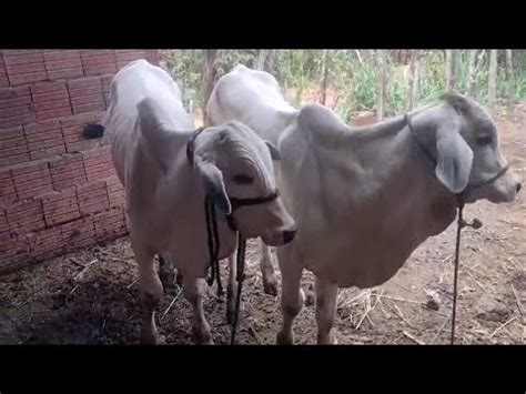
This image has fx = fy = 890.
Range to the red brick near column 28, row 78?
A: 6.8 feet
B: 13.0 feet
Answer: B
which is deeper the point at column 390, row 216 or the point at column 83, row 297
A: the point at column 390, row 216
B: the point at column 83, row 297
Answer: B
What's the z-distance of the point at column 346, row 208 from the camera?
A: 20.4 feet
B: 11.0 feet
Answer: B
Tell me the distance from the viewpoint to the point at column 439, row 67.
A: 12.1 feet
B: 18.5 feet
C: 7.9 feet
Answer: A
